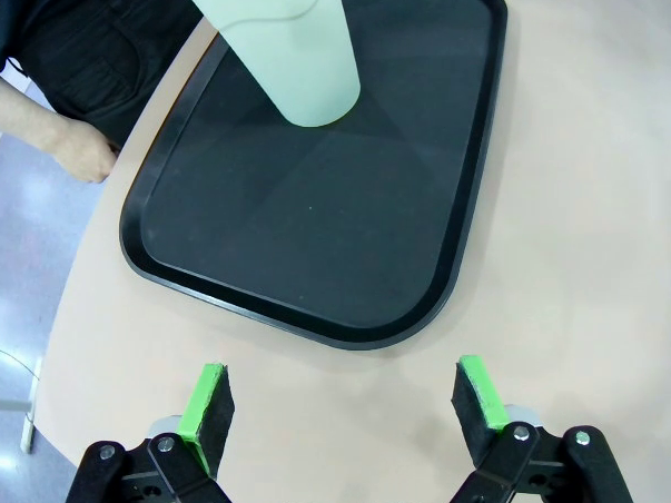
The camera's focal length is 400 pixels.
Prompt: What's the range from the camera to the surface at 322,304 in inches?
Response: 9.8 inches

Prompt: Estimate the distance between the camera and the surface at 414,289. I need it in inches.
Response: 9.3 inches

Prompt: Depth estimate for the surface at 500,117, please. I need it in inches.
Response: 10.3 inches

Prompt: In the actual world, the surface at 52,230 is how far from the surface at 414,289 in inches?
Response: 75.8 inches

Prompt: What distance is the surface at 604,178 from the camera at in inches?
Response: 8.9 inches

